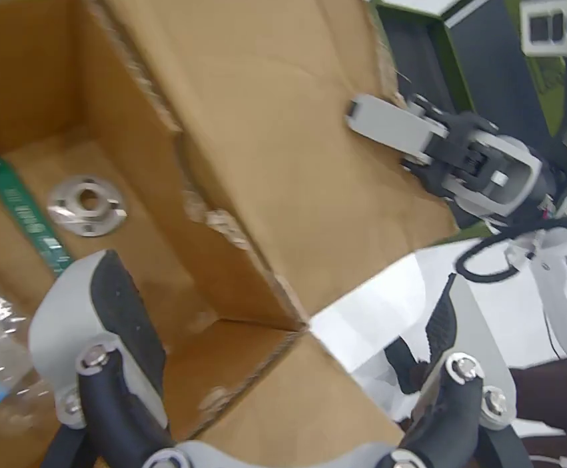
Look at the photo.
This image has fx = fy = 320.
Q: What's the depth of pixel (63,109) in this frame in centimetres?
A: 26.3
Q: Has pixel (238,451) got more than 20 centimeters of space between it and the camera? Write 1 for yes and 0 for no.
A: 0
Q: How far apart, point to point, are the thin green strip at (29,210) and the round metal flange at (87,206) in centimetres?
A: 4.4
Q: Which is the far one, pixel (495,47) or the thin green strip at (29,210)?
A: pixel (495,47)
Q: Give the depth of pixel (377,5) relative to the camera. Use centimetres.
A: 84.7
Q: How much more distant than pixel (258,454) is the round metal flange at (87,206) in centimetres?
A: 12.9
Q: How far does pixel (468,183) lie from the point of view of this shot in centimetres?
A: 19.8
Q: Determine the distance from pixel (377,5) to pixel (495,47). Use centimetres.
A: 49.0
